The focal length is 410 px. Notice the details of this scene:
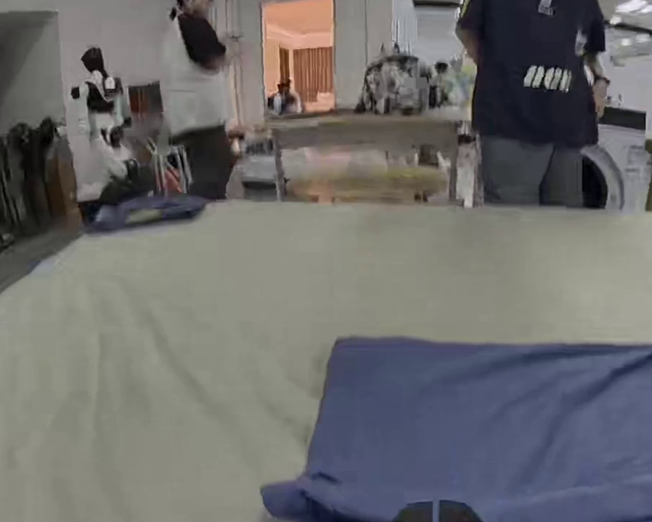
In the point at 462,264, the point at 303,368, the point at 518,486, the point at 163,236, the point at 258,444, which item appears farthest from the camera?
the point at 163,236

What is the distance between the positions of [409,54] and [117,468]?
5.296 ft

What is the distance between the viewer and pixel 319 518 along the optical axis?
244 millimetres

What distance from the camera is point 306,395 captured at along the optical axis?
13.87 inches

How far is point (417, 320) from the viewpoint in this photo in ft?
1.46

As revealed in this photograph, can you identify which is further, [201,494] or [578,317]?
[578,317]

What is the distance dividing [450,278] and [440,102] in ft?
3.81

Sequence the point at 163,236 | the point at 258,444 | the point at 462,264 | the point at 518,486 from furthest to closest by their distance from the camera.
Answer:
the point at 163,236 > the point at 462,264 > the point at 258,444 > the point at 518,486

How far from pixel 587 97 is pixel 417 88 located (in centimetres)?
64.2

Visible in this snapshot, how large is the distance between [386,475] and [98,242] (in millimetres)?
702

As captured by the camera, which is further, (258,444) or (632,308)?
(632,308)

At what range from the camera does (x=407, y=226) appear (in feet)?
2.30

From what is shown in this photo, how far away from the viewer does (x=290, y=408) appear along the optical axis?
0.34m

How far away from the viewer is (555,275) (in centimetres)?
51.5

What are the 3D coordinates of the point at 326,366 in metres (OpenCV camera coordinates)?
(-0.001, 0.098, 0.384)

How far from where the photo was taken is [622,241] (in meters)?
0.62

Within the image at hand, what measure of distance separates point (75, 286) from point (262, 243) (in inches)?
12.16

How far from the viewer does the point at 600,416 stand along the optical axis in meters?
0.29

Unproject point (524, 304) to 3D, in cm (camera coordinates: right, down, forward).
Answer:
(23.8, 4.9, 45.6)

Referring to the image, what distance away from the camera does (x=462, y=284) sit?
50.7cm

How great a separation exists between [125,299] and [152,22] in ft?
19.24

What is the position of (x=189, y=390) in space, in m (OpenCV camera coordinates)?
(-0.133, 0.115, 0.368)

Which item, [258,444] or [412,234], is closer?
[258,444]
